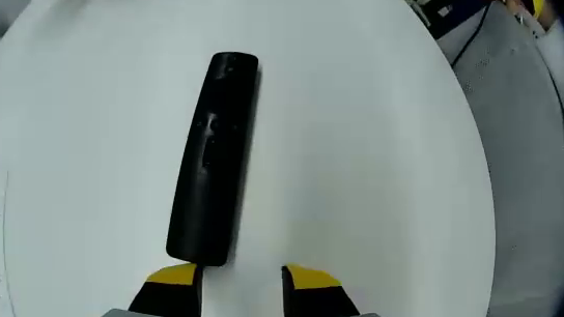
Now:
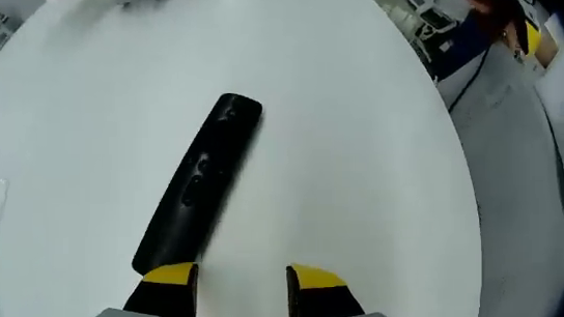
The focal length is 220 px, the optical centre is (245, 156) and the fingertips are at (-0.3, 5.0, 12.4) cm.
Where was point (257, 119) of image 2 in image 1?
[255, 73]
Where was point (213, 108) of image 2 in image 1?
[208, 68]
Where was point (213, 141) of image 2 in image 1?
[216, 100]
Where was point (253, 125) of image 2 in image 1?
[254, 79]
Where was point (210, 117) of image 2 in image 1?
[208, 77]
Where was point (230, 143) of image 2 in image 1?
[236, 97]
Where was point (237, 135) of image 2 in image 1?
[241, 88]
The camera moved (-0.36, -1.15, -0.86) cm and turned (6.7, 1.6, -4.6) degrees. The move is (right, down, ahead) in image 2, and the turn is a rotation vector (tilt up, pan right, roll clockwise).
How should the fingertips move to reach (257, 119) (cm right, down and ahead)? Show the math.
Same point in image 1: (255, 73)
Lens distortion: too large to triangulate
Estimated depth ≈ 17.7 cm
Right of the camera = (x - centre x) * depth / focal length = (257 - 245) * 17.7 / 220 = 1.0 cm
Down from the camera = (y - centre y) * depth / focal length = (119 - 156) * 17.7 / 220 = -3.0 cm
Offset = (right, down, depth) - fingertips = (1.0, -3.0, 17.7) - (-0.3, 5.0, 12.4) = (1.3, -8.0, 5.3) cm
Would closing now pinch that exact spot? no
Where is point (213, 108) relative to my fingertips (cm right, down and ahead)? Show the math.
Same point in image 1: (208, 68)
Lens distortion: too large to triangulate
Estimated depth ≈ 17.7 cm
Right of the camera ≈ -2.7 cm
Down from the camera ≈ -4.0 cm
Offset = (right, down, depth) - fingertips = (-2.7, -4.0, 17.7) - (-0.3, 5.0, 12.4) = (-2.4, -9.0, 5.3) cm
Would closing now pinch that exact spot? no
